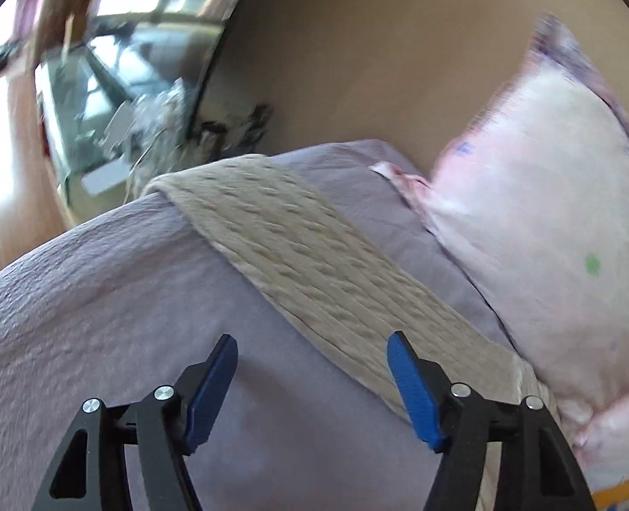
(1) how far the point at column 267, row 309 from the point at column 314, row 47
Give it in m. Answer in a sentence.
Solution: Between the point at column 267, row 309 and the point at column 314, row 47, the distance is 0.510 m.
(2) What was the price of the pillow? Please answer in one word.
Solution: Unknown
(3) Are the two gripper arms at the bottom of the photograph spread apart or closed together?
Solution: The two gripper arms are spread apart.
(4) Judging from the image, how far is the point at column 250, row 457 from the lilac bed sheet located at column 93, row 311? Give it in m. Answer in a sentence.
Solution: The point at column 250, row 457 and the lilac bed sheet located at column 93, row 311 sit about 0.096 m from each other.
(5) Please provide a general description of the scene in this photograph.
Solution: A soft surface covered in greyish-purple fabric fills much of the view, with a long strip of cream knitted material lying across it and a pale, stained pillow to the right. Two dark gripper arms, one with a bright blue pad, reach in from the bottom edge. In the background, there is a glass-topped surface holding assorted items beside a plain beige area.
